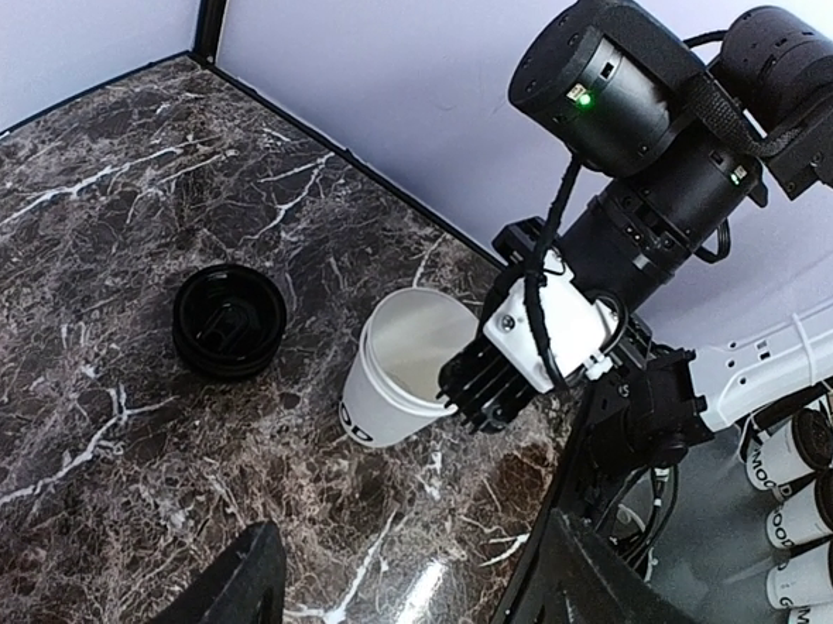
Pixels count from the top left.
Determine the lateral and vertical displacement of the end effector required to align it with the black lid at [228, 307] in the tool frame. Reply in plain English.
It's 14.4 centimeters left and 7.8 centimeters down in the gripper's frame.
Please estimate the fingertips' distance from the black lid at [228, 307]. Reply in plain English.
Something like 31.6 centimeters.
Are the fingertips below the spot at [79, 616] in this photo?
No.
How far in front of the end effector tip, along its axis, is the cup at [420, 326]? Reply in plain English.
About 23.6 centimeters.
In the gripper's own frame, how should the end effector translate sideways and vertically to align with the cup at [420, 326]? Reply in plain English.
In the gripper frame, pointing the fingers straight at the cup at [420, 326] calls for a shift of 0.8 centimeters right and 7.6 centimeters down.
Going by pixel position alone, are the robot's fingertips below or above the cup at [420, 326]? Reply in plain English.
In the photo, the robot's fingertips are below the cup at [420, 326].
